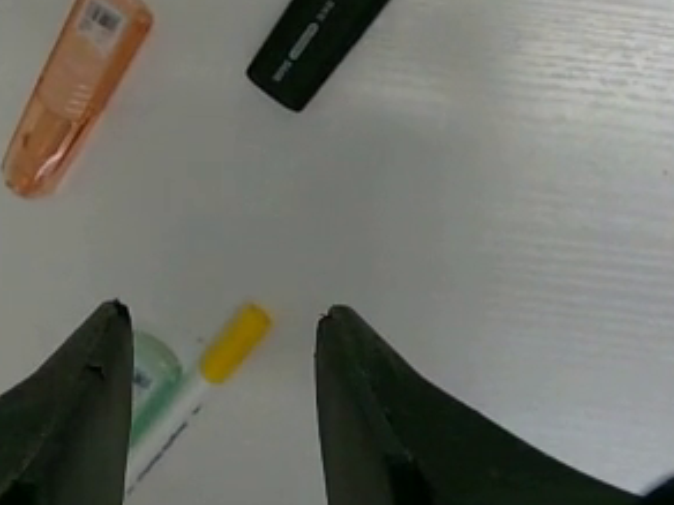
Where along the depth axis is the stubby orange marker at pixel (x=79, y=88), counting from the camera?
312 millimeters
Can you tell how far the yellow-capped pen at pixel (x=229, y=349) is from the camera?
333 millimeters
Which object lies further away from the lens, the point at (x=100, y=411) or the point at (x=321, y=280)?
the point at (x=321, y=280)
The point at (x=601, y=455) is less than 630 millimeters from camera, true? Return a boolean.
true
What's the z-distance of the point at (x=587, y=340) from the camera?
320 millimeters
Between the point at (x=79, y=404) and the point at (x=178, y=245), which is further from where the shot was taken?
the point at (x=178, y=245)
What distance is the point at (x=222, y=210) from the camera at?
327 millimeters
